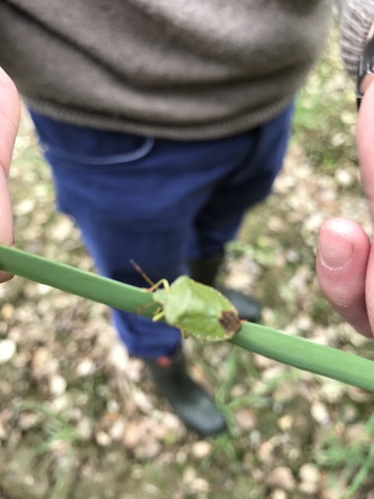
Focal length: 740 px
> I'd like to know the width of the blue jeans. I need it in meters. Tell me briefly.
Approximately 0.37 m.
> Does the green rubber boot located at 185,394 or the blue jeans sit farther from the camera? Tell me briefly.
The green rubber boot is deeper.
